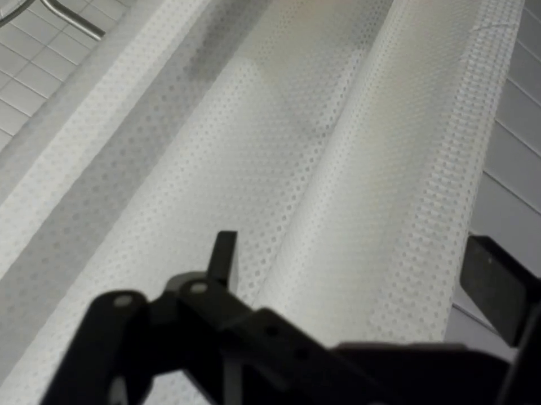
Where in the image can you see the shower curtain? (332, 186)
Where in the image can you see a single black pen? I'd need a view that shows the single black pen, and this one doesn't.
